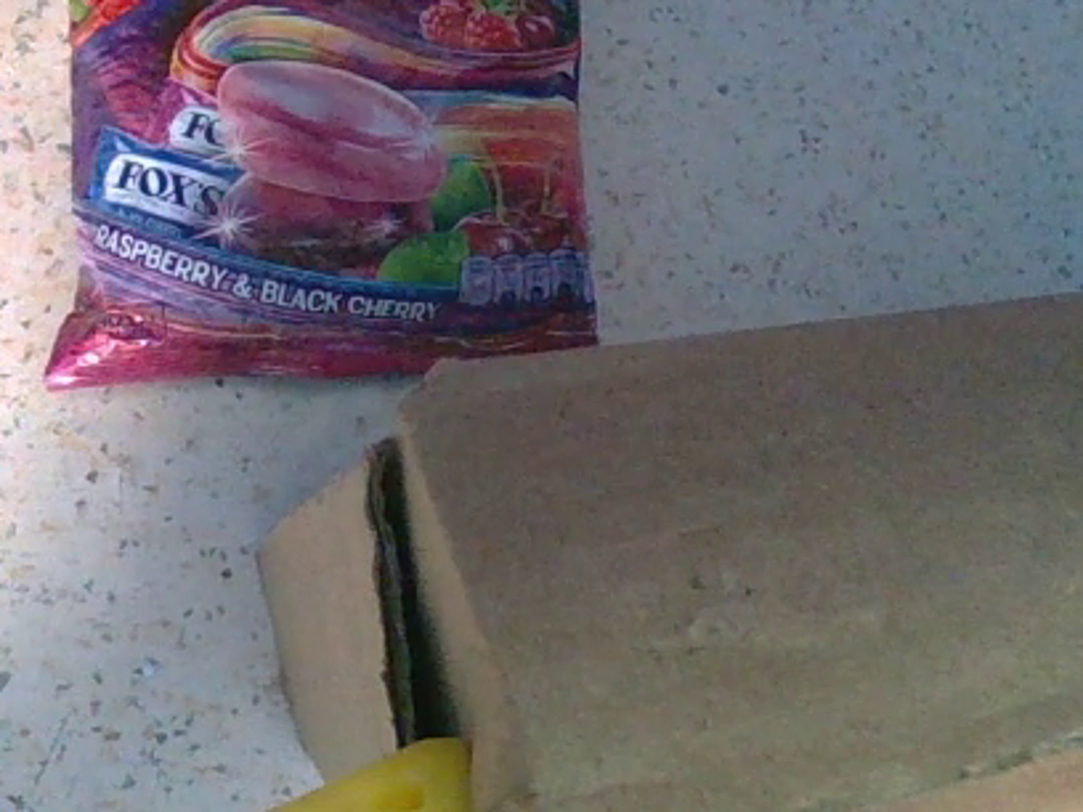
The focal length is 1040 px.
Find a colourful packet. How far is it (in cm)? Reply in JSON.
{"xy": [327, 179], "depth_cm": 22.1}
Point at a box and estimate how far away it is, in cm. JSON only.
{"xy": [893, 601], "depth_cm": 8.7}
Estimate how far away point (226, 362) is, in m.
0.232
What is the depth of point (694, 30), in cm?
29.0
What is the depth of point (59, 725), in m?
0.233
